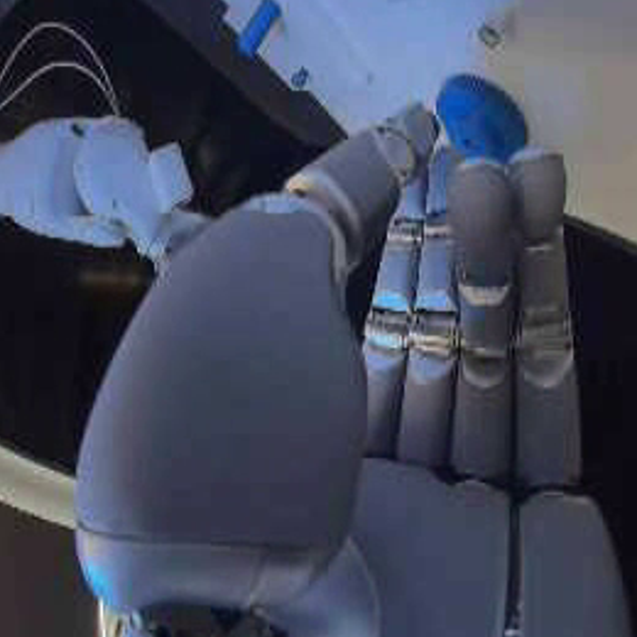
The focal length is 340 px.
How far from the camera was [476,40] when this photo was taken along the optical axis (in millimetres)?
117

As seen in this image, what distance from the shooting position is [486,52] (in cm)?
12.0

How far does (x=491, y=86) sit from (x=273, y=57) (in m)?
0.225

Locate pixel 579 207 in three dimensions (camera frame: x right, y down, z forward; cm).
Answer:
(16.8, -5.2, 16.5)

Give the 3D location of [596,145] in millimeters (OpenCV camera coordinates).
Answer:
(134, -62, 113)

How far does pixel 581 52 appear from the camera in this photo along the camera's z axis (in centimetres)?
8.2

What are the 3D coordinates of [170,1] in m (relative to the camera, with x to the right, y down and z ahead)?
(-0.219, -0.353, 0.351)

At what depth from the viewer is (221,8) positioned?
276 millimetres

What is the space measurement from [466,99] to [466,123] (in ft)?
0.044

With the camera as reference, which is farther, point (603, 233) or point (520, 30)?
point (603, 233)

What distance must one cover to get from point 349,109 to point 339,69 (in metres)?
0.060

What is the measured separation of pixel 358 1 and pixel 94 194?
0.856 feet

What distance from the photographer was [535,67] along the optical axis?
10.5cm

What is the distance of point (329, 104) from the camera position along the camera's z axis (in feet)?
0.998

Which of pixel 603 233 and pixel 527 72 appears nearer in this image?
pixel 527 72

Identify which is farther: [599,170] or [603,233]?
[603,233]

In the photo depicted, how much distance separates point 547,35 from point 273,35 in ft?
0.749

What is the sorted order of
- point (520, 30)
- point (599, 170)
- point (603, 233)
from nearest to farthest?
1. point (520, 30)
2. point (599, 170)
3. point (603, 233)

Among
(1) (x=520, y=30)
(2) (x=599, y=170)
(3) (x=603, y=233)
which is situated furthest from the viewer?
(3) (x=603, y=233)

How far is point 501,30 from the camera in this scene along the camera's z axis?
10.3 centimetres

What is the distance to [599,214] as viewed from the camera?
153 mm

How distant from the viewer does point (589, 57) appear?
0.265ft

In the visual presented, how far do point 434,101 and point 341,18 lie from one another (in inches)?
2.94
